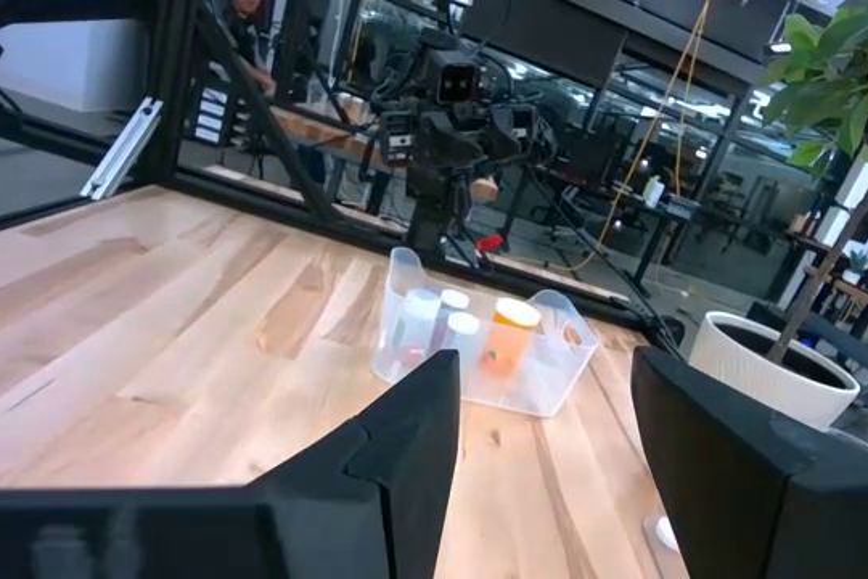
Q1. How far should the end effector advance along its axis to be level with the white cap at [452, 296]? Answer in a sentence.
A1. For the fingertips to be even with the white cap at [452, 296], the arm must advance 14.3 inches.

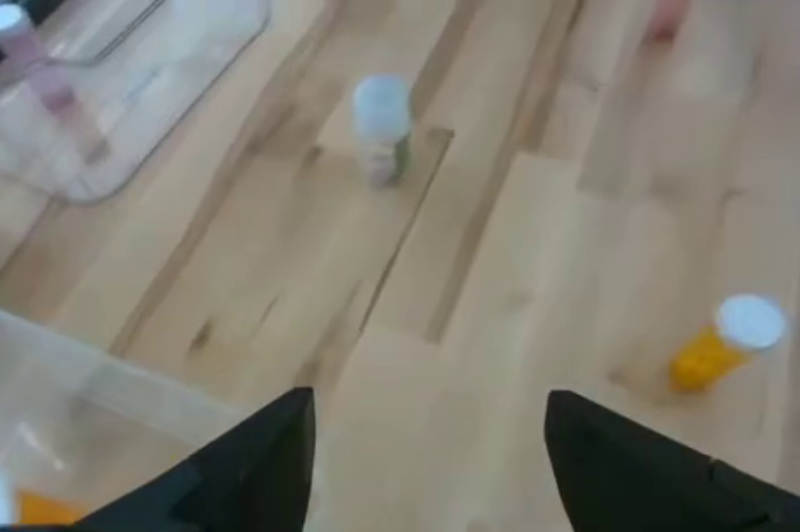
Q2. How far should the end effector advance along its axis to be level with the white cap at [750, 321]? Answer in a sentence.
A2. For the fingertips to be even with the white cap at [750, 321], the arm must advance 5.1 inches.

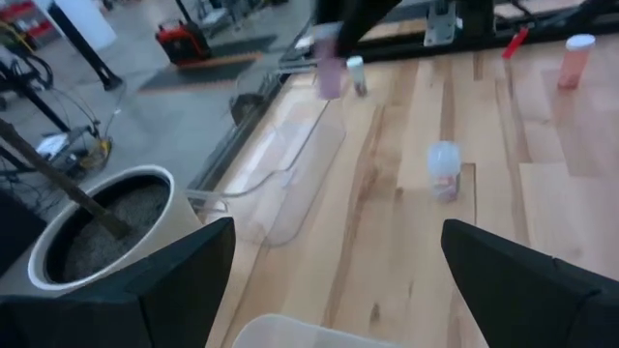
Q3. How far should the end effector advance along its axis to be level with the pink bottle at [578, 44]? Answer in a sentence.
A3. For the fingertips to be even with the pink bottle at [578, 44], the arm must advance 12.3 inches.

